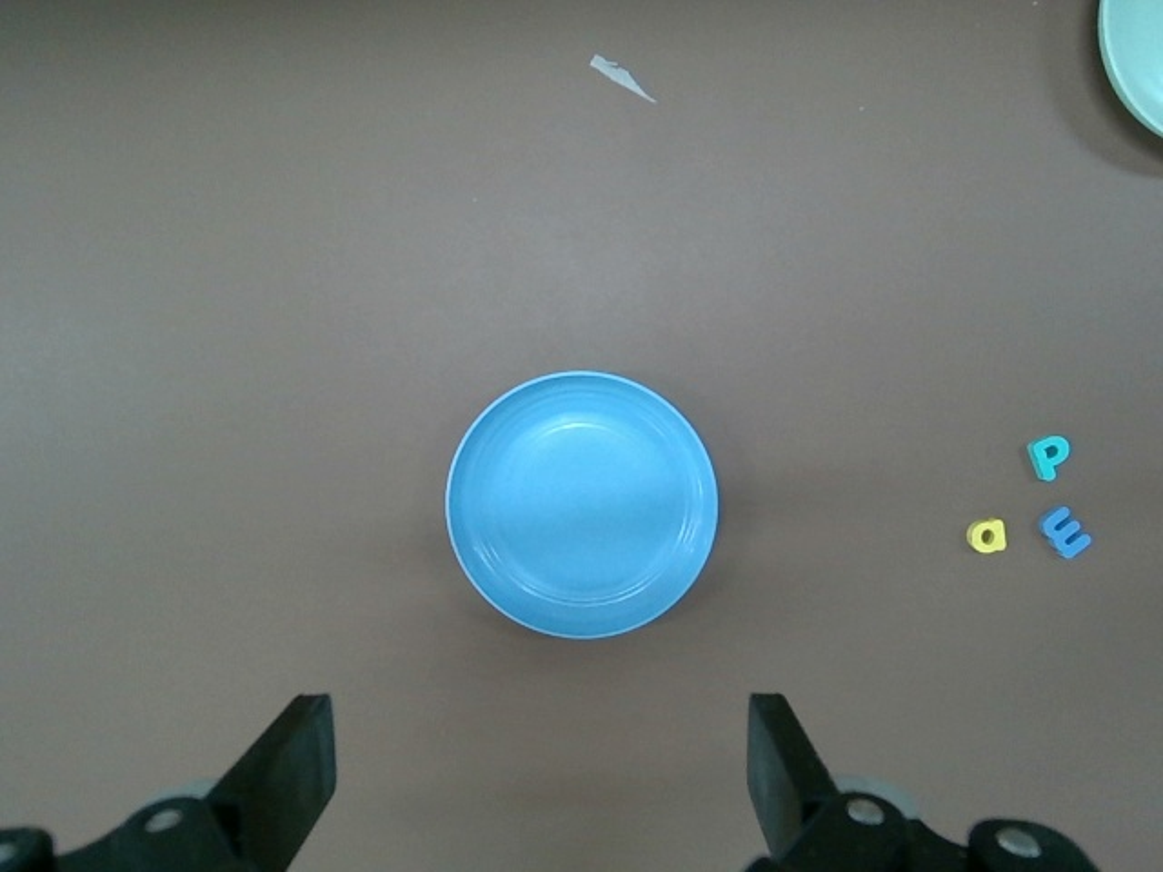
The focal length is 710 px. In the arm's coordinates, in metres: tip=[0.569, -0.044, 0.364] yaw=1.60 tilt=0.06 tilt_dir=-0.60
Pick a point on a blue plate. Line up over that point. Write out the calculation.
Blue plate: at (584, 498)
Spot straight below the gripper: (590, 462)
Offset right in the picture ≈ -0.005 m
Offset up in the picture ≈ -0.027 m
Picture right, in the arm's axes = (cos(yaw), sin(yaw)) = (cos(1.60), sin(1.60)) = (-0.029, 1.000)
Picture up, in the arm's axes = (-sin(yaw), cos(yaw)) = (-1.000, -0.029)
Move = offset right · picture right + offset up · picture up = -0.005 · (-0.029, 1.000) + (-0.027) · (-1.000, -0.029) = (0.027, -0.004) m
New position = tip + move = (0.569, -0.044) + (0.027, -0.004) = (0.596, -0.048) m
Length of the move = √(0.027² + (-0.004)²) = 0.027 m
Lined up to begin with (within 0.02 m)? 0.027 ≥ 0.02, so no
